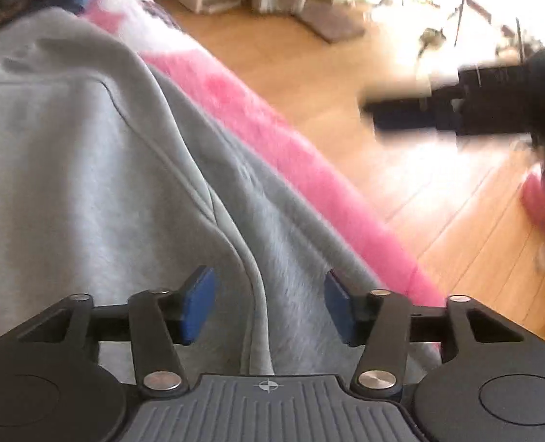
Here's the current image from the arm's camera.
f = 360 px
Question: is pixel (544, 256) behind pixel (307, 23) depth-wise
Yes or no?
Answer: No

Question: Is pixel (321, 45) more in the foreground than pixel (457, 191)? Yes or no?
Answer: No

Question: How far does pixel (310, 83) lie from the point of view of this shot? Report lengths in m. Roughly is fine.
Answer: 1.1 m

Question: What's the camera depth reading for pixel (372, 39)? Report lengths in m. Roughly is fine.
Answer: 1.4 m

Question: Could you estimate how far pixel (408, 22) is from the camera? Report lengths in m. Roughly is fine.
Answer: 1.6 m

